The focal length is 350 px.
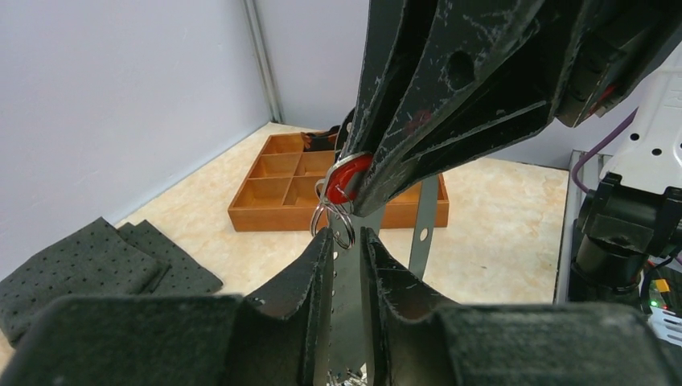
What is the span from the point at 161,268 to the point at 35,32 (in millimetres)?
397

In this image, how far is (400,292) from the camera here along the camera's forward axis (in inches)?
3.25

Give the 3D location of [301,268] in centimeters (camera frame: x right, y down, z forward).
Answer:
(-1.3, 2.2, 9.9)

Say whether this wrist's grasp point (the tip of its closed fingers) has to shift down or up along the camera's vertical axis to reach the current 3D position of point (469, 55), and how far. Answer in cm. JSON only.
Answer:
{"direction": "up", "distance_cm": 4.9}

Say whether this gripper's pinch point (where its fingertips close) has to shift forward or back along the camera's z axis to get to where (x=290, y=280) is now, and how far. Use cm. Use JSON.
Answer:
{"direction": "back", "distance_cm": 5.9}

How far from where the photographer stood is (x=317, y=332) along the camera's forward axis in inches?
3.16

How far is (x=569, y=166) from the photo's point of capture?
2.162 feet

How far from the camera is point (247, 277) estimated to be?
1.640ft

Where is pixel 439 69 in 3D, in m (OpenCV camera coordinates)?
(0.022, -0.030, 0.083)

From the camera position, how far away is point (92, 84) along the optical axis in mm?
586

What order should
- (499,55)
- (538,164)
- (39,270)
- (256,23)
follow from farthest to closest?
(256,23) > (538,164) > (39,270) > (499,55)

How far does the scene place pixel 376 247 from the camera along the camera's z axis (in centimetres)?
12.0

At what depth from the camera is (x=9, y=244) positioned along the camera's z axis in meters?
0.54

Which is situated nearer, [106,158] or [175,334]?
[175,334]

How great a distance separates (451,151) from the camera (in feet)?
0.43

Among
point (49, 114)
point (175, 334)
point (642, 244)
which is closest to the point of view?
point (175, 334)

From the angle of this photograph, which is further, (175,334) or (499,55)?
(499,55)

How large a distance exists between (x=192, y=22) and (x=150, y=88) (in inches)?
6.61

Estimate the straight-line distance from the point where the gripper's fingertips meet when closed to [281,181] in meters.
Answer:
0.48

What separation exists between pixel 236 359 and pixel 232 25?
909 millimetres

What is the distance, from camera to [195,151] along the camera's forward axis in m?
0.79

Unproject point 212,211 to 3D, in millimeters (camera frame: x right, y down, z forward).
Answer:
(-246, 35, 637)

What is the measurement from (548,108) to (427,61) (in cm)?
5.1

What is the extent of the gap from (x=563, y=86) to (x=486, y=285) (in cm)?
39.4

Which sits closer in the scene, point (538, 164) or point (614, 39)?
point (614, 39)

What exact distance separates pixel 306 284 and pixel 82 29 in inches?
27.27

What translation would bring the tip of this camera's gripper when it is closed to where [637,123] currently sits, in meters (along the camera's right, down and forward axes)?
(0.270, -0.084, 0.170)
